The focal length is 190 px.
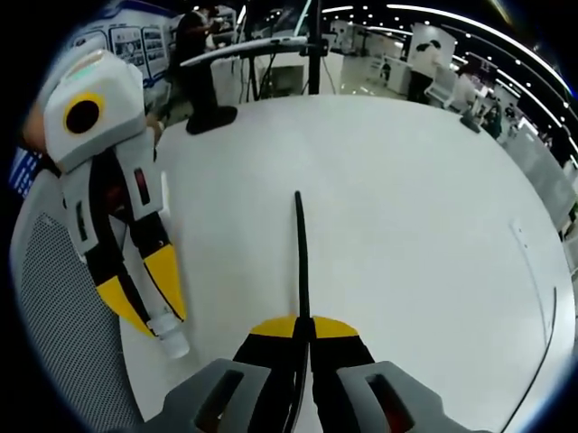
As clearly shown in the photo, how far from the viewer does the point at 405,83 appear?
7.886 feet

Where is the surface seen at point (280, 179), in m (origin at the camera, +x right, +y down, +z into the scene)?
(-0.019, -0.049, 0.210)

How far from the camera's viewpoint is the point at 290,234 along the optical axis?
170mm

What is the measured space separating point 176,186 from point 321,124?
0.241 m

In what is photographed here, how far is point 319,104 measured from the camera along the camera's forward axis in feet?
1.136

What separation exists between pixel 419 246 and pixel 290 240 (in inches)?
5.07

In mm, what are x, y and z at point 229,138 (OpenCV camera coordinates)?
(-105, -134, 265)

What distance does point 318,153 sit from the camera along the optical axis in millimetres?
238

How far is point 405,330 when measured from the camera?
12.0 centimetres

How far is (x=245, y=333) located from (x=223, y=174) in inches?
7.01

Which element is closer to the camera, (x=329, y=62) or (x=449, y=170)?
(x=449, y=170)

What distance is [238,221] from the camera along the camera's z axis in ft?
0.585

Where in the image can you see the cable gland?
(172, 339)

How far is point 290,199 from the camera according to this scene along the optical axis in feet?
0.633

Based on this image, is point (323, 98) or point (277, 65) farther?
point (277, 65)

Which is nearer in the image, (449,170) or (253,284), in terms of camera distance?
(253,284)

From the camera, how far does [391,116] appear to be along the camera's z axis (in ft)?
1.104

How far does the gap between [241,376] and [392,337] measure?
12.3 cm
